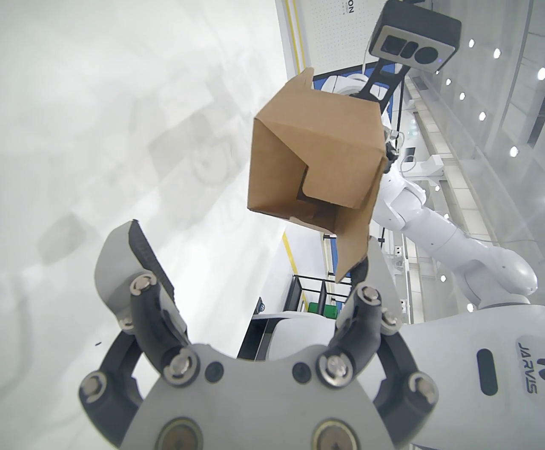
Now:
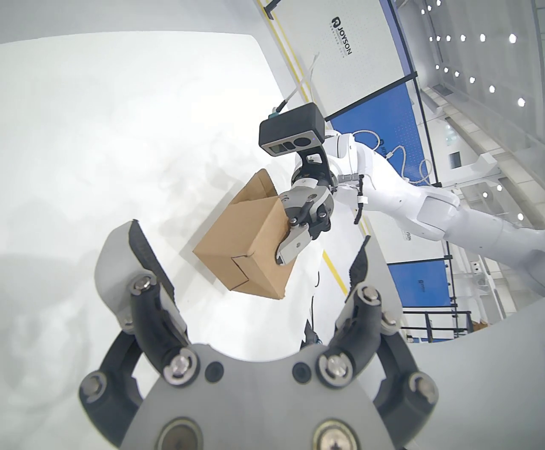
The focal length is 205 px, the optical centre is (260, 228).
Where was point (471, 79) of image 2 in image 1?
[448, 81]
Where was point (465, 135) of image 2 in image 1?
[425, 133]
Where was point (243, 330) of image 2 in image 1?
[194, 318]
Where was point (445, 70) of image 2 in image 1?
hidden
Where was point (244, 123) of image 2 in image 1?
[230, 48]
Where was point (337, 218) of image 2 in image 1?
hidden
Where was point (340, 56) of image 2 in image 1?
[341, 11]
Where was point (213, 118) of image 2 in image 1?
[188, 24]
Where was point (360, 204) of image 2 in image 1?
moved
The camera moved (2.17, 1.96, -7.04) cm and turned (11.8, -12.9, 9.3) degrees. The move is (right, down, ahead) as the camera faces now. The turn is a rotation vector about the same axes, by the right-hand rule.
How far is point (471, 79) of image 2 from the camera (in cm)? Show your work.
In image 1: (448, 81)
Lens distortion: too large to triangulate
Depth: about 400.6 cm
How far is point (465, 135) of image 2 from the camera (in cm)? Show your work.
In image 1: (425, 133)
Lens distortion: too large to triangulate
Depth: about 459.8 cm
